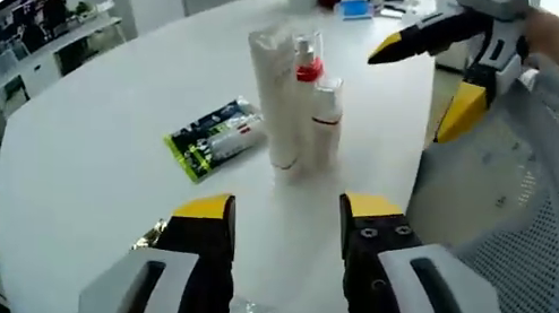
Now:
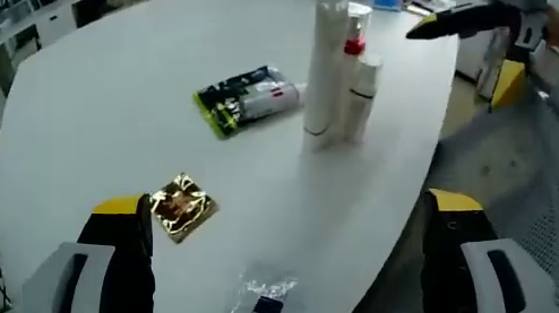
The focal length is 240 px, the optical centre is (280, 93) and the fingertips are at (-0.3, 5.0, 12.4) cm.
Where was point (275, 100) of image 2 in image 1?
[243, 137]
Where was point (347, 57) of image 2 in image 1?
[303, 85]
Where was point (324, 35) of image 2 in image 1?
[266, 71]
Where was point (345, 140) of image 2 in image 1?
[318, 170]
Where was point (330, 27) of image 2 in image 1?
[271, 59]
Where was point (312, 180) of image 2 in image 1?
[287, 215]
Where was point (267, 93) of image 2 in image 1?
[235, 130]
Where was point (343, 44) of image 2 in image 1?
[295, 73]
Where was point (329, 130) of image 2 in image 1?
[299, 162]
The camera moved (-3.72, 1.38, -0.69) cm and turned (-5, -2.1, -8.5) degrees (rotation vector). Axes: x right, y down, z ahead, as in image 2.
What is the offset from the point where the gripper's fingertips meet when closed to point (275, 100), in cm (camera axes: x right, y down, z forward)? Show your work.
Match in image 1: (243, 137)
Lens distortion: small
Corrected for the turn = (243, 137) rotated by (5, 2.1, 8.5) degrees = (248, 110)
Shift in x = 248 - 275 = -27 px
Pixels from centre = 248 - 280 = -32 px
Depth = (focal length × move right - pixels from centre × move ahead) / shift = (240 × (-3.72) - (-32) × (-0.69)) / (-27) = (-892.8 - 22.08) / (-27) = -914.88 / (-27) = 33.9 cm
Right of the camera = (x - centre x) × depth / focal length = (275 - 280) × 33.9 / 240 = -0.7 cm
Down from the camera = (y - centre y) × depth / focal length = (100 - 93) × 33.9 / 240 = 1.0 cm
From the fingertips = (right, down, depth) - fingertips = (-0.7, 1.0, 33.9) - (-0.3, 5.0, 12.4) = (-0.4, -4.0, 21.5) cm
If I closed now, would that point be between the fingertips? no
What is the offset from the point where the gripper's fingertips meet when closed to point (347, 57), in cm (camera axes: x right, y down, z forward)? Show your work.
Match in image 1: (303, 85)
Lens distortion: too large to triangulate
Depth ≈ 24.8 cm
Right of the camera ≈ 7.2 cm
Down from the camera ≈ -3.9 cm
From the fingertips = (right, down, depth) - fingertips = (7.2, -3.9, 24.8) - (-0.3, 5.0, 12.4) = (7.5, -8.9, 12.4) cm
If I closed now, would that point be between the fingertips? no
